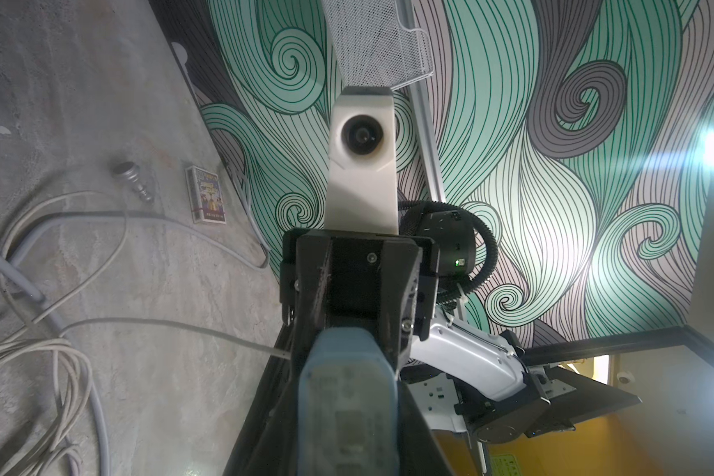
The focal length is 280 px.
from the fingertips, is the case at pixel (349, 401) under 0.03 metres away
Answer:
yes
